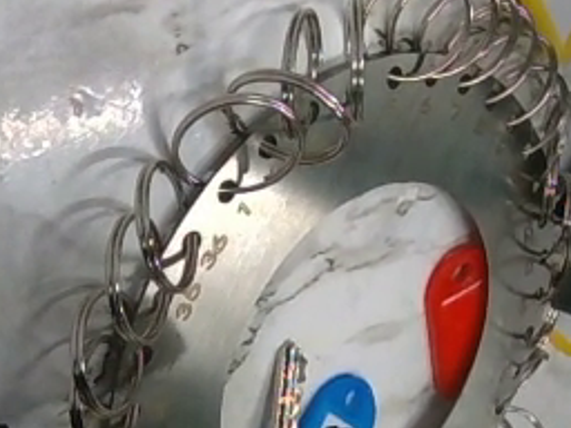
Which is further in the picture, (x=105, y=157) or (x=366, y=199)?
(x=366, y=199)

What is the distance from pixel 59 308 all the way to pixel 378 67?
0.261 ft

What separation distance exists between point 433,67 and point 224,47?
0.055 meters

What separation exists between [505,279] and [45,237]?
0.138 metres

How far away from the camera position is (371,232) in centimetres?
20.0

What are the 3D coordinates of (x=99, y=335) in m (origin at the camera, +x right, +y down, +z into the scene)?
(-0.033, 0.022, 0.153)

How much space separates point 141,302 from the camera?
0.156 meters

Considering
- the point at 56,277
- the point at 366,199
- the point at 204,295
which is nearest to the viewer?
the point at 56,277

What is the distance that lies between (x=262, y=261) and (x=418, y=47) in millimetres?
56

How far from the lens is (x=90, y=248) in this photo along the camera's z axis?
0.147m

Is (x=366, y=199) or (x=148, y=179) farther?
(x=366, y=199)

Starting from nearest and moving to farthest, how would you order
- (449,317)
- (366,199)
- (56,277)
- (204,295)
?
(56,277), (204,295), (366,199), (449,317)

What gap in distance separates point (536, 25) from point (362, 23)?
0.196 feet

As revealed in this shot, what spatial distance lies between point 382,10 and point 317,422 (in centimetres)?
9.2

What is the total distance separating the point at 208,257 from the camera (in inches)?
6.45

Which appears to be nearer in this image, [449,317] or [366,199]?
[366,199]

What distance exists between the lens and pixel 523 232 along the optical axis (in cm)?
23.5

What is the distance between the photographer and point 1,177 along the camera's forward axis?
13.1cm

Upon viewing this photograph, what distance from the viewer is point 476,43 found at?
0.663 ft

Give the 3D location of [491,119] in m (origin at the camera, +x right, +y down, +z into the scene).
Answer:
(0.047, -0.021, 0.211)

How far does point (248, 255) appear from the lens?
171 millimetres

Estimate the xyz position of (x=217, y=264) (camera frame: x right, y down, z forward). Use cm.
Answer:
(-1.3, 1.0, 16.6)

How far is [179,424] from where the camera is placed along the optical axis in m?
0.171
